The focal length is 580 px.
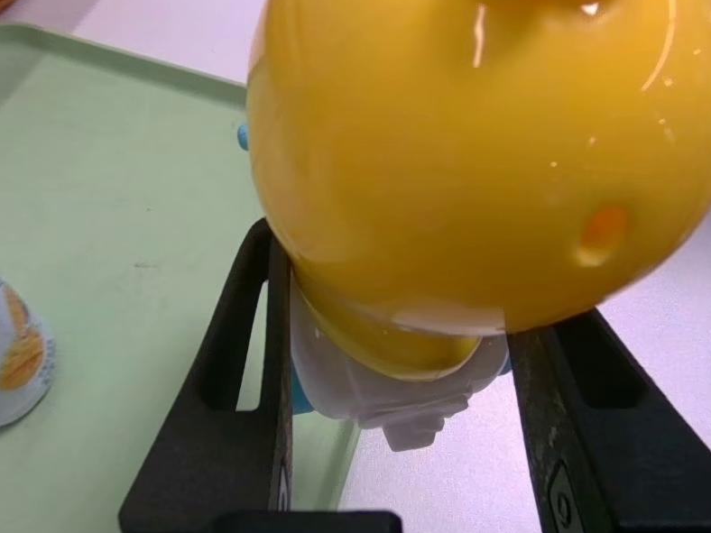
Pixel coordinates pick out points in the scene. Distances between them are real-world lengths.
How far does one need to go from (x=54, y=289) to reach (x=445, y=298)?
0.719 feet

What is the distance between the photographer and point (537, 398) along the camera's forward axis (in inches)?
4.05

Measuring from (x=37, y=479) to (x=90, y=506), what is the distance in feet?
0.075

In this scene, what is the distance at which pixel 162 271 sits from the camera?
256 millimetres

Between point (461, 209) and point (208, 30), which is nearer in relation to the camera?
point (461, 209)

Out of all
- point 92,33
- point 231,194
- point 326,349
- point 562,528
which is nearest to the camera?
point 562,528

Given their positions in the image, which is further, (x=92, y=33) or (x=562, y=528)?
(x=92, y=33)

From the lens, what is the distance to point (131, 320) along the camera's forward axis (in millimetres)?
243

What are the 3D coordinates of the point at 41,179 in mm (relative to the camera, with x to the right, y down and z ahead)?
(-152, -42, 275)

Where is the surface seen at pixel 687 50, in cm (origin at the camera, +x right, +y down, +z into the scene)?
(3.9, -2.6, 6.8)

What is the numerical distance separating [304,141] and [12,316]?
0.158 meters

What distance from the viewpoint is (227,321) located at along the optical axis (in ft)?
0.344

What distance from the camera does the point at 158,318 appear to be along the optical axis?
0.245 m

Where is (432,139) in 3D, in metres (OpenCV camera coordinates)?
(0.009, -0.015, 0.069)

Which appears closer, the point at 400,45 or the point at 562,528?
the point at 400,45

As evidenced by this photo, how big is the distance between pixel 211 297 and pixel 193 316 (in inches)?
0.45

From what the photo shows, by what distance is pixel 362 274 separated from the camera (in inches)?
3.31

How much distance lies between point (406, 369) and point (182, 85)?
236 mm

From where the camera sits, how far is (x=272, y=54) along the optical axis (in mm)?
78

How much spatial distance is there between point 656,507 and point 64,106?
31.6 centimetres

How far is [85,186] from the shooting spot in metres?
0.275

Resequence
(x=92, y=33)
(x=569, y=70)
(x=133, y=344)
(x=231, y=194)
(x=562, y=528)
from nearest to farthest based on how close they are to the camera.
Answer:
(x=569, y=70)
(x=562, y=528)
(x=133, y=344)
(x=231, y=194)
(x=92, y=33)

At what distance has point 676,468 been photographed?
0.078 metres
